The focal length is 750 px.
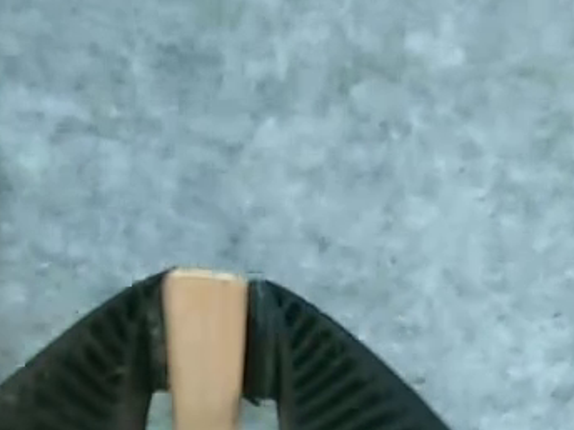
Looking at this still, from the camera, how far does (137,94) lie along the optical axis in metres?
0.119

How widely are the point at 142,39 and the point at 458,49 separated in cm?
4.9

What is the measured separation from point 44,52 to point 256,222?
0.146ft

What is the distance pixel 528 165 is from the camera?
0.410 feet

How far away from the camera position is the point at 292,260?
131mm

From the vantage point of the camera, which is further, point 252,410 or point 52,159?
point 252,410

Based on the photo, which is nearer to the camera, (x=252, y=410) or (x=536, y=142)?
(x=536, y=142)

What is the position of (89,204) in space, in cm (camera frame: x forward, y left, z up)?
(12.7, 3.4, 0.2)

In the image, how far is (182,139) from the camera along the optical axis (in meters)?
0.122

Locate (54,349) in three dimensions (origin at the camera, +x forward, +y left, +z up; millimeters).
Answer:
(102, 31, -18)

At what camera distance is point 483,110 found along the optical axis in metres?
0.121

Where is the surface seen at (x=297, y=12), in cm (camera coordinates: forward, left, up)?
(11.4, -0.2, 3.1)

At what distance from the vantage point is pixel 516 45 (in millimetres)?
116

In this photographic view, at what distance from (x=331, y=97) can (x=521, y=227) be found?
0.040m

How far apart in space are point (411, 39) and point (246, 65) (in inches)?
1.02

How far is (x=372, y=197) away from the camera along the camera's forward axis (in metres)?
0.127

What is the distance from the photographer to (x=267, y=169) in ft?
0.409

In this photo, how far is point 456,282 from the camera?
5.26 inches

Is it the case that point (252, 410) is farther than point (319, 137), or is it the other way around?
point (252, 410)

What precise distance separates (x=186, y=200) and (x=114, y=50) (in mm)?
28

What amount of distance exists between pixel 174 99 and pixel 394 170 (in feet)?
0.125
